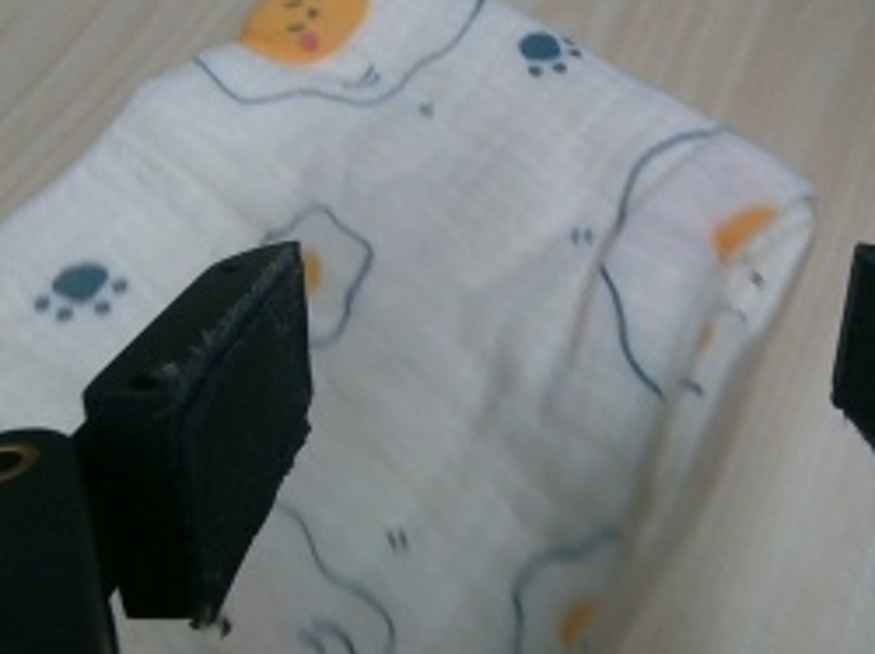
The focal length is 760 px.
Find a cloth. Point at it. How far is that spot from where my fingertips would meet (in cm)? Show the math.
Where the fingertips would meet: pixel (572, 292), depth ≈ 11.4 cm
Cloth: pixel (551, 232), depth ≈ 17.0 cm
Ahead = object depth − fingertip depth = 17.0 − 11.4 = 5.6 cm
Right of the fingertips ≈ 0.0 cm
Down from the fingertips ≈ -1.0 cm
Total distance = √(ahead² + right² + down²) = √(5.6² + 0.0² + (-1.0)²) = 5.7 cm
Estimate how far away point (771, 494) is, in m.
0.150
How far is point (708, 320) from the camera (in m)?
0.166
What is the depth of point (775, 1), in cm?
21.2
